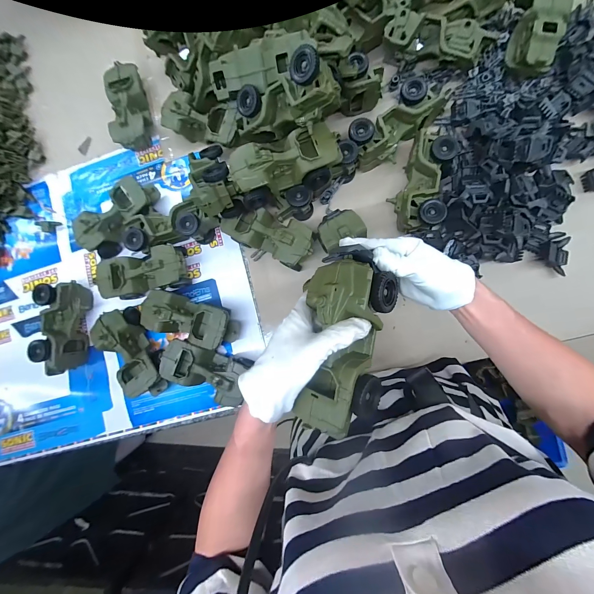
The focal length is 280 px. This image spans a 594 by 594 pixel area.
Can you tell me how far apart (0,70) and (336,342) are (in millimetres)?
1044

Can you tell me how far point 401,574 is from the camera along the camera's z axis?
16.0cm

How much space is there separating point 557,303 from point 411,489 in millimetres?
608

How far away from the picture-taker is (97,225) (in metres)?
0.57

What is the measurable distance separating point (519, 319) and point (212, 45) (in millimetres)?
623

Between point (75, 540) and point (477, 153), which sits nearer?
point (477, 153)

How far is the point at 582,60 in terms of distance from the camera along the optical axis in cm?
48.9

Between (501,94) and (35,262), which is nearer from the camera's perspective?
(501,94)

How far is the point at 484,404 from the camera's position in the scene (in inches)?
14.49

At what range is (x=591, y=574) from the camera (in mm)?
140

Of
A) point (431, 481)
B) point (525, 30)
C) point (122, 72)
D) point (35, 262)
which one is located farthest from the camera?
point (35, 262)

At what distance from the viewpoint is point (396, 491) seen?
0.717 ft

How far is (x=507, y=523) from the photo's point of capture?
16.6cm

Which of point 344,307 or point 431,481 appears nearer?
point 431,481

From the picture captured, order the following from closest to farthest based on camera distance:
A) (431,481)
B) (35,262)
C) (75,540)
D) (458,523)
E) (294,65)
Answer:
(458,523), (431,481), (294,65), (35,262), (75,540)

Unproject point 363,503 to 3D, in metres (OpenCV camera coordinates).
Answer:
(0.051, 0.160, 0.216)

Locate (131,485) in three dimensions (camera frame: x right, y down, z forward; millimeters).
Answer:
(-568, 650, 960)

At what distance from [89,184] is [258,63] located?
489 millimetres

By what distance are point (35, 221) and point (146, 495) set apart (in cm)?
87.1

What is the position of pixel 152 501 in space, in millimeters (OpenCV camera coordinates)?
(-463, 654, 893)

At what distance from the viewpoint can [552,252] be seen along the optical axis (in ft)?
1.60

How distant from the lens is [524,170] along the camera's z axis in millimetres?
490

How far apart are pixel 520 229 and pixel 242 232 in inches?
18.80
